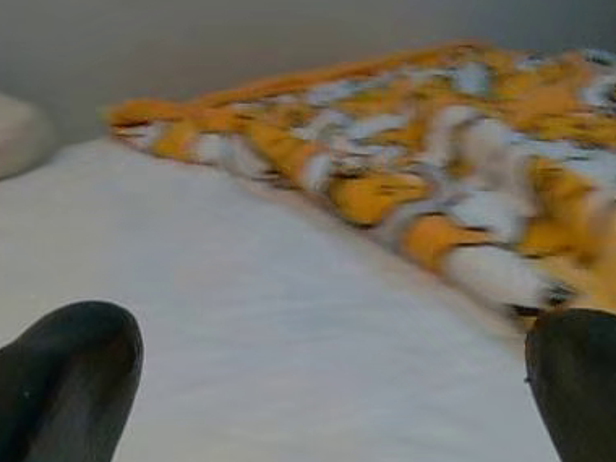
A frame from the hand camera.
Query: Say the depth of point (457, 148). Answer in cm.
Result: About 73.2 cm.
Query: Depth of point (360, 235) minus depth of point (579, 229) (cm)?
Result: Roughly 16.3 cm.
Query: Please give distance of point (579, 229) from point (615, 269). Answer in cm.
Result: Straight line: 5.5 cm.
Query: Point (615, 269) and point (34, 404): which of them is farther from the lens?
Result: My answer is point (615, 269).
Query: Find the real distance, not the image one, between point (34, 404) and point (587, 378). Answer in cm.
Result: Somewhere around 6.8 cm.
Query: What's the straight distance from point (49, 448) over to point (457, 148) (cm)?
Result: The distance is about 69.9 cm.
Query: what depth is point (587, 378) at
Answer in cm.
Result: I'd say 8.7 cm.
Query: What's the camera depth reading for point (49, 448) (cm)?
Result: The camera is 6.8 cm from point (49, 448).
